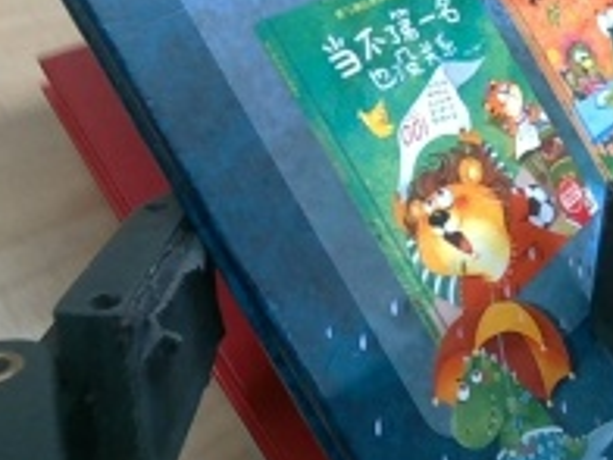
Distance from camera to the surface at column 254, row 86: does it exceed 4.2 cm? yes
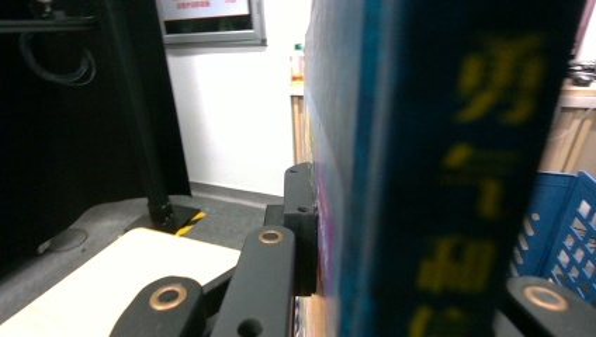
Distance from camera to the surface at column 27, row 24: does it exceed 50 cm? yes
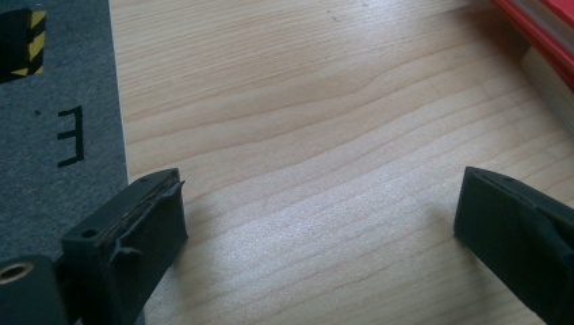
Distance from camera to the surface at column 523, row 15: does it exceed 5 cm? yes
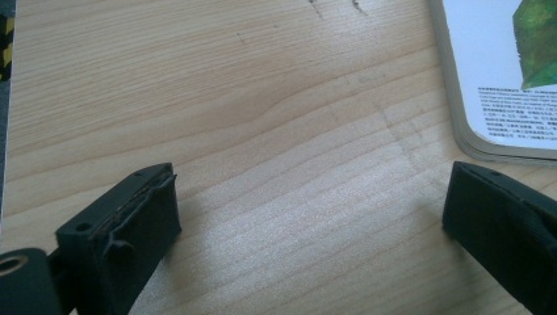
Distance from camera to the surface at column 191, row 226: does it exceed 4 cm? yes
